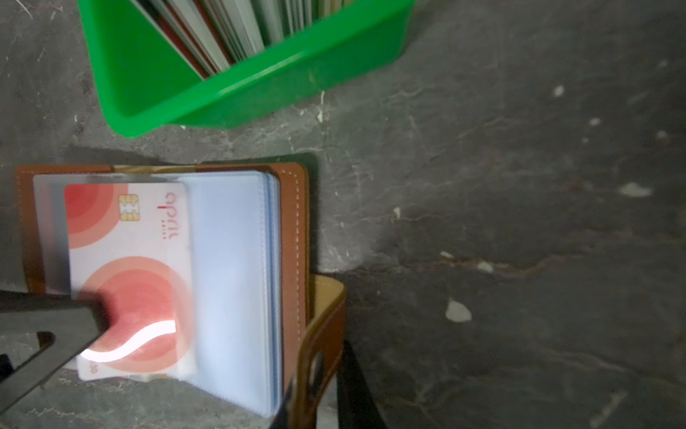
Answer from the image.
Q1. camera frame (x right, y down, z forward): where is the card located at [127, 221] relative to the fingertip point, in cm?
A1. (-9.0, -4.8, 1.5)

